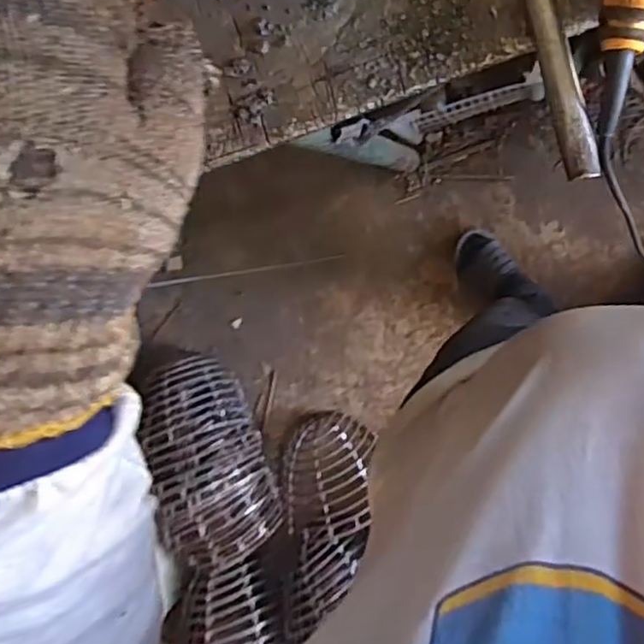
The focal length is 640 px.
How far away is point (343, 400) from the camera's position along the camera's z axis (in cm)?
143.7

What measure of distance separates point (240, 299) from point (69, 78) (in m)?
1.296

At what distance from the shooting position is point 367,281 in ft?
4.593

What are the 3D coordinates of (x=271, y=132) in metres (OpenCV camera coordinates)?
(-0.032, -0.131, 0.426)

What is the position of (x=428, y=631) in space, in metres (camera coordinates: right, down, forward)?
(0.036, 0.089, 0.219)

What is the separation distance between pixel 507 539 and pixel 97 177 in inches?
7.12

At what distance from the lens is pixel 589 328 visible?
1.120 ft

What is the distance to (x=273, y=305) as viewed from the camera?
1474 mm

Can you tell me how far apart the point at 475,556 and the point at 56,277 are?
0.162 meters

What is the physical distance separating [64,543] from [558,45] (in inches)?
13.04

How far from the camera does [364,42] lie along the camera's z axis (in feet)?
1.299

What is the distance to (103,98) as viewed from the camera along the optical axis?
7.82 inches

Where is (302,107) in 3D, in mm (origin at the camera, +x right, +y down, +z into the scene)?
(-12, -146, 417)

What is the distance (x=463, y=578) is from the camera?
23.3cm

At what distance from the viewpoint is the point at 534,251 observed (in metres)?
1.235

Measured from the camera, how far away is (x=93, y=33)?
0.649 ft
